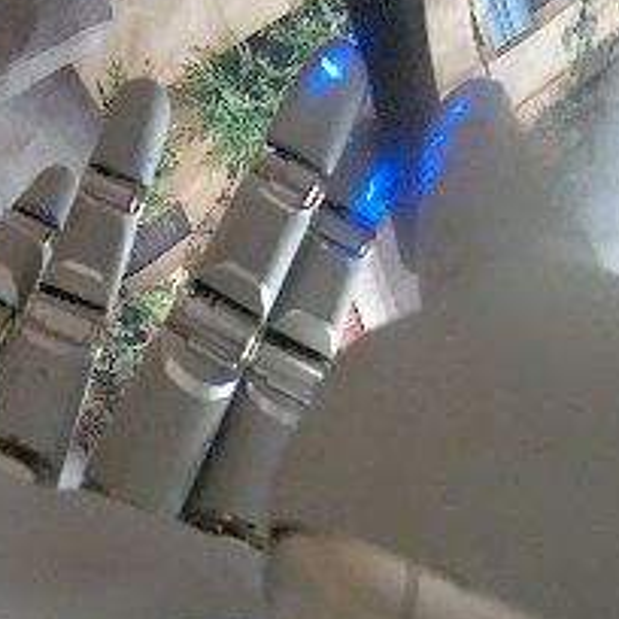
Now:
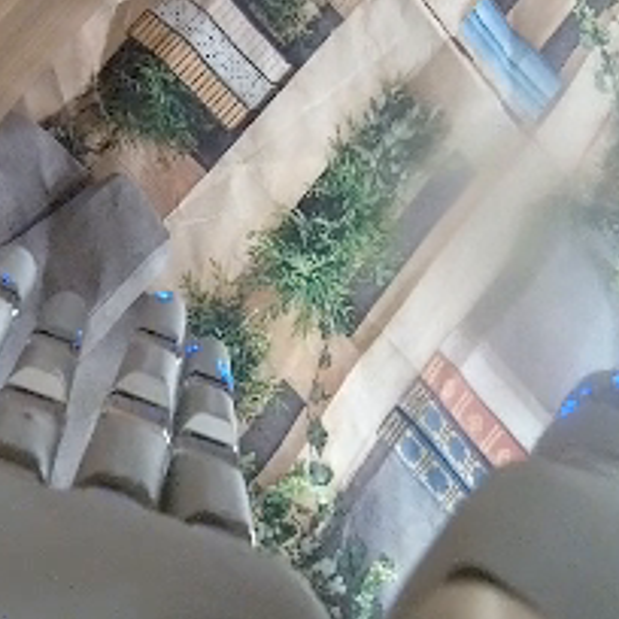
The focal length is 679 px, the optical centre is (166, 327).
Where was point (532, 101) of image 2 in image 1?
[499, 29]
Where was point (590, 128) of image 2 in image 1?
[539, 79]
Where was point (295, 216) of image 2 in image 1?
[241, 50]
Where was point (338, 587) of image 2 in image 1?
hidden
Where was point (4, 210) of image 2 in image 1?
out of view
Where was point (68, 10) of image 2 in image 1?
out of view
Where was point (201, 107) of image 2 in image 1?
out of view
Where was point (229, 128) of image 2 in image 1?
out of view
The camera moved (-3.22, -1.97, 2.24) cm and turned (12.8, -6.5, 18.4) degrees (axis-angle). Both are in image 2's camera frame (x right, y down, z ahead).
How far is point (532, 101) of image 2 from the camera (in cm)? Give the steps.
In image 1: (499, 29)
Lens distortion: small, but non-square pixels can throw off triangulation
Depth: about 67.1 cm
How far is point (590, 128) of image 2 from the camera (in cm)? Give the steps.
In image 1: (539, 79)
Lens distortion: small, but non-square pixels can throw off triangulation
Depth: about 69.4 cm
